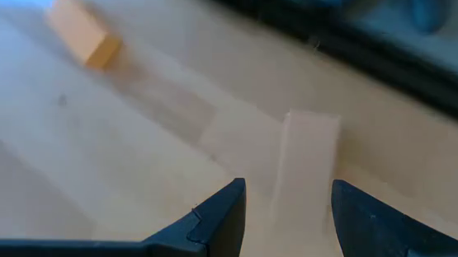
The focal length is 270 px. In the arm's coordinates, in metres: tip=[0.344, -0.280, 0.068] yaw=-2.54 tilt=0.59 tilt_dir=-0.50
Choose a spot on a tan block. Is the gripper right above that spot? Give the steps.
Tan block: at (304, 172)
Spot straight below the gripper: (309, 192)
Error right in the image ≈ -0.002 m
Error up in the image ≈ 0.012 m
Image right, in the arm's axes = (cos(yaw), sin(yaw)) = (cos(-2.54), sin(-2.54)) = (-0.824, -0.566)
Image up, in the arm's axes = (-sin(yaw), cos(yaw)) = (0.566, -0.824)
Move = error right × image right + error up × image up = -0.002 × (-0.824, -0.566) + 0.012 × (0.566, -0.824) = (0.008, -0.009) m
Goal = tip + move = (0.344, -0.280) + (0.008, -0.009) = (0.352, -0.289) m
Distance to move = √(0.008² + (-0.009)²) = 0.012 m
Lined up (within 0.02 m)? 0.012 < 0.02, so yes
